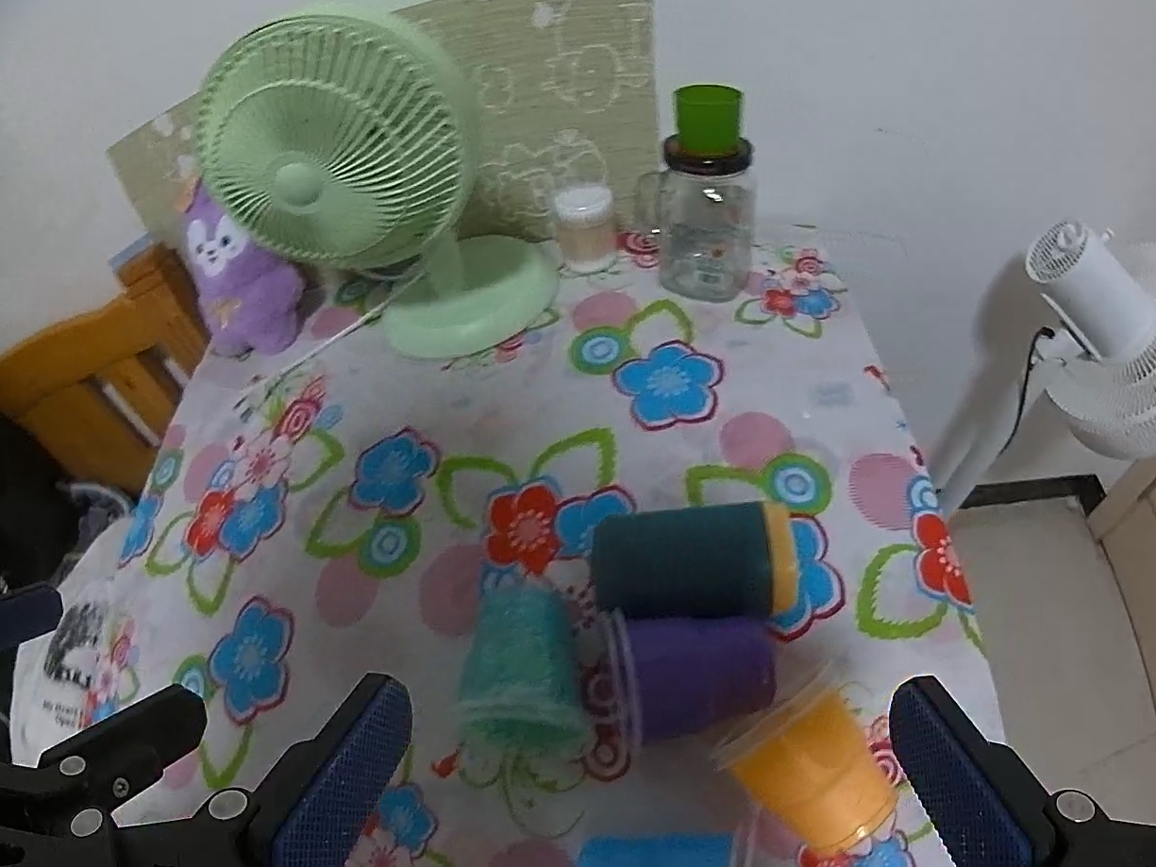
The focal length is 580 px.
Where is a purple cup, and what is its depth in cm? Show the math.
Location: (680, 676)
Opposite edges: (686, 617), (701, 731)
Apparent size = sqrt((701 - 686)**2 + (731 - 617)**2) = 115 px
Real size ~ 5.6 cm
Depth = focal length * real size / apparent size = 580 * 5.6 / 115 = 28.2 cm
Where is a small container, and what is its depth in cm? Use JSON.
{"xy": [581, 208], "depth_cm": 46.5}
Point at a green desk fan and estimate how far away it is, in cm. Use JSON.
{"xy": [334, 123], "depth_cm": 24.1}
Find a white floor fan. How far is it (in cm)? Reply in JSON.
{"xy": [1136, 374], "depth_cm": 45.2}
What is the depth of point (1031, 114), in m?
0.422
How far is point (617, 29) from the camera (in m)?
0.377
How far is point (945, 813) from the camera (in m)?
0.083
